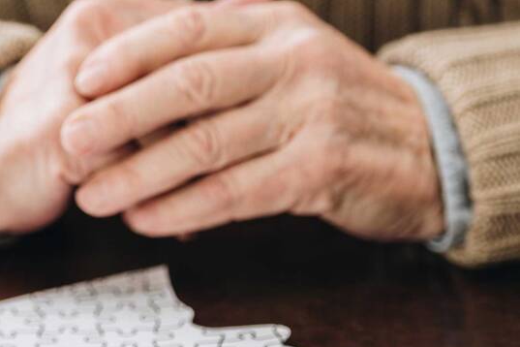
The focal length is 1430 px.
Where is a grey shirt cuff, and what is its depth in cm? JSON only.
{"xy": [443, 160], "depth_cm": 62.9}
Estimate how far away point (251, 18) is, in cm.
64.7
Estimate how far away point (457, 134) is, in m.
0.631
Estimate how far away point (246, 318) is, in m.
0.581
